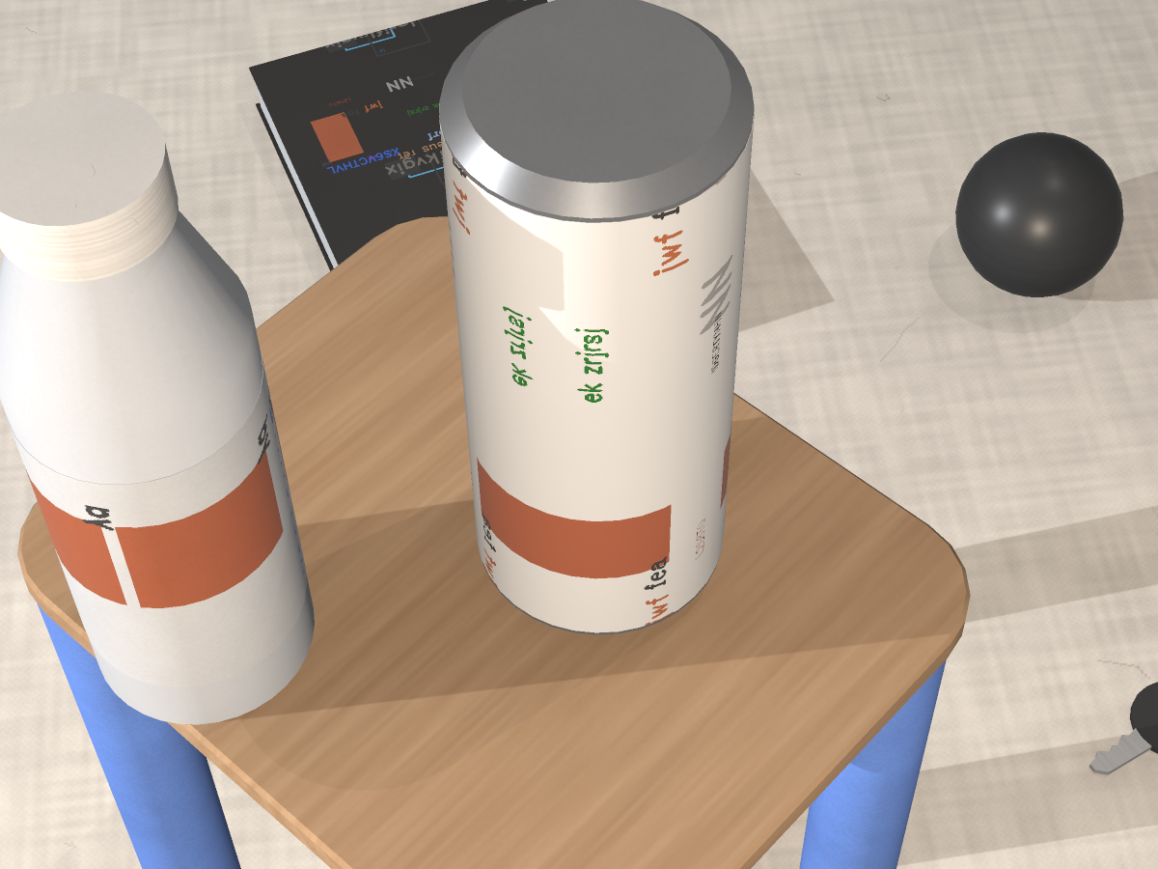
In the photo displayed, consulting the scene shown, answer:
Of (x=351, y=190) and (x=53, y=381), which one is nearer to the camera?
(x=53, y=381)

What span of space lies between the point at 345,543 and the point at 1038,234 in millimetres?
348

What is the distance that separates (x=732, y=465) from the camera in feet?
1.55

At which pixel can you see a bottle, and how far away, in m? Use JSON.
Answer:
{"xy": [145, 416], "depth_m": 0.356}

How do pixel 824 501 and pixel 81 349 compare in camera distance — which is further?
pixel 824 501

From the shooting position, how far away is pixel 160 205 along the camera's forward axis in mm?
338

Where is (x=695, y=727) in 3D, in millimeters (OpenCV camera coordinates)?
(24, 60, 433)

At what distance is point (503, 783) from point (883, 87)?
47.8cm

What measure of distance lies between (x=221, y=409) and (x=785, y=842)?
0.33m

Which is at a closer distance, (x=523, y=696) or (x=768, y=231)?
(x=523, y=696)

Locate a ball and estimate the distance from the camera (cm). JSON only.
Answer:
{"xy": [1039, 214], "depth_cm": 72.4}

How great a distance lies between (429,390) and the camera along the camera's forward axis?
0.49 meters

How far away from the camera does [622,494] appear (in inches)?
15.85

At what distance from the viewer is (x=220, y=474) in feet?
1.24

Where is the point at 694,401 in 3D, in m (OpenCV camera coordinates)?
(0.021, -0.006, 0.390)

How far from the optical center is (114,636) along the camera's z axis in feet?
1.35

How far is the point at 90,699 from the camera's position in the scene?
1.615 feet

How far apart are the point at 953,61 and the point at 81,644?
1.654 feet

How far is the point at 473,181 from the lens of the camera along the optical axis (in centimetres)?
34.8
